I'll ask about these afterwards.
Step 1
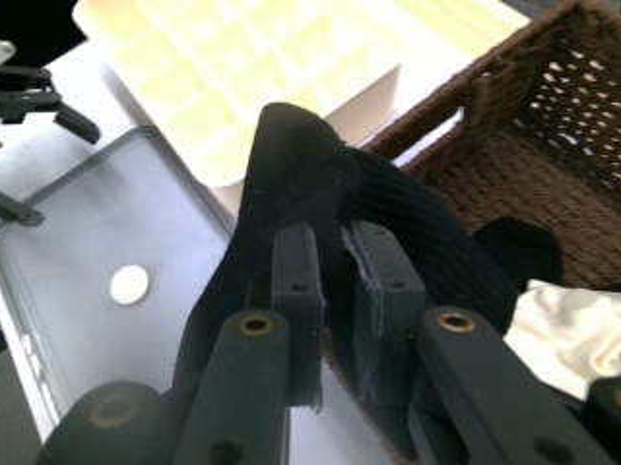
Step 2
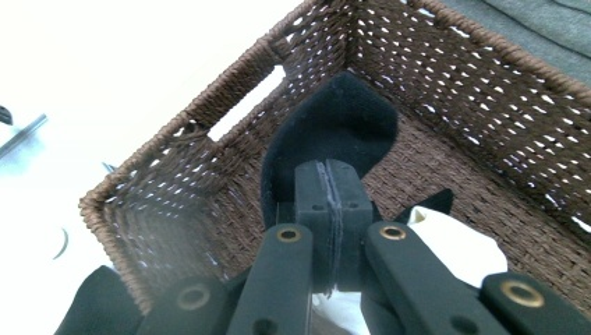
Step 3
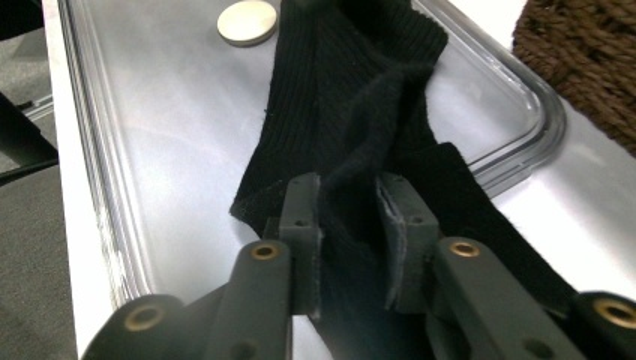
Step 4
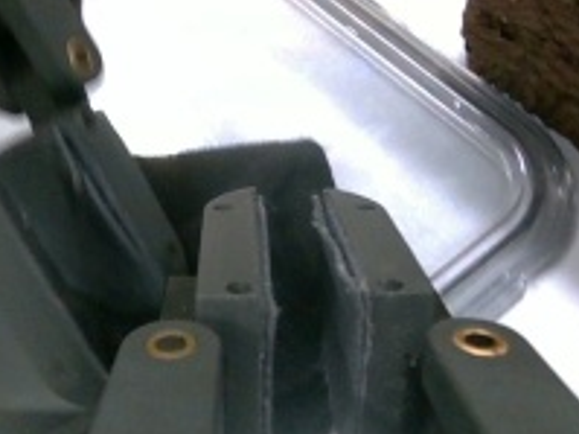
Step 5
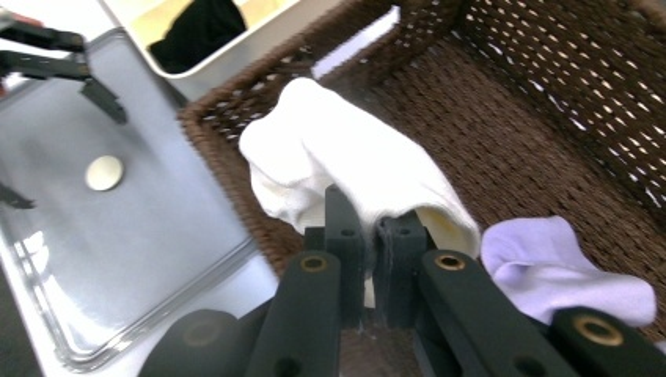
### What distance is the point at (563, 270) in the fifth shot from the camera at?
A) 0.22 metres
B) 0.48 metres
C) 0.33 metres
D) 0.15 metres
A

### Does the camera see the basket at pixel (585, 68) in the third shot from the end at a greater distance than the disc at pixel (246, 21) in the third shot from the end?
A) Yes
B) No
B

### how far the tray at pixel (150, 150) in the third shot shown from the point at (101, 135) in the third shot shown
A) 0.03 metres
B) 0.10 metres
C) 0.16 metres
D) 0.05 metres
A

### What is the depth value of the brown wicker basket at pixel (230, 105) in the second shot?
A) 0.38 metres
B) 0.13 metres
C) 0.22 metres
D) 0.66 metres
C

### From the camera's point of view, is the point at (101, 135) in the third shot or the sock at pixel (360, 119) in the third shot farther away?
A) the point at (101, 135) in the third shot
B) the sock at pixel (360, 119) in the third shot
A

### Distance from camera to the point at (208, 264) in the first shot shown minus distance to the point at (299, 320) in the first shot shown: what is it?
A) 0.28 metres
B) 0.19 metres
A

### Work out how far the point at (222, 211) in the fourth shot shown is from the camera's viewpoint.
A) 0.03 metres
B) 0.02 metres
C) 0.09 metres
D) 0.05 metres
C

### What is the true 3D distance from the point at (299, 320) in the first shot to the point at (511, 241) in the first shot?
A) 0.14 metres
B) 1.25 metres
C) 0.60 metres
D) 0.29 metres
D

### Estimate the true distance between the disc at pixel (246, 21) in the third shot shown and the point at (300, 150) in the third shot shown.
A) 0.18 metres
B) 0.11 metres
B

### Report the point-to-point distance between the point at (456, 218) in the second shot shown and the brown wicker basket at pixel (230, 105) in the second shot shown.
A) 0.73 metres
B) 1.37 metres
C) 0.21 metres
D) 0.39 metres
C

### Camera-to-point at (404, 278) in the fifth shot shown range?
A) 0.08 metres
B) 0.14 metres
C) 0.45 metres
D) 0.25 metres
A

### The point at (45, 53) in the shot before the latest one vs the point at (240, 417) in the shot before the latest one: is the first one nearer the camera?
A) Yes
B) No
B

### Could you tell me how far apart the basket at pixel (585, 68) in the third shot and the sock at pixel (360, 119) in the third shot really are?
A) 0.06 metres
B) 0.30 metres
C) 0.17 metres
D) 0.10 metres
D

